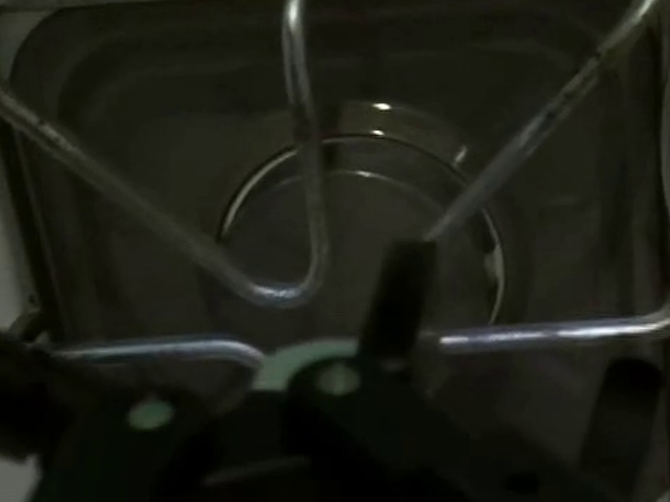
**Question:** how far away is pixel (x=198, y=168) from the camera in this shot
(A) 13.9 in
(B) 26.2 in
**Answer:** A

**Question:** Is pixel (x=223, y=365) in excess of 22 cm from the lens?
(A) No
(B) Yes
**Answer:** B

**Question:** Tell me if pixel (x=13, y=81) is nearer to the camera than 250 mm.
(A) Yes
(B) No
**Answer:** B

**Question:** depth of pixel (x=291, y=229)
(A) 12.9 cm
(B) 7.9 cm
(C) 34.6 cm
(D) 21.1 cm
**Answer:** C

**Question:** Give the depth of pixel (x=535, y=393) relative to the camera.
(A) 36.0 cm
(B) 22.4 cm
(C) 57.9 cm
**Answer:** A

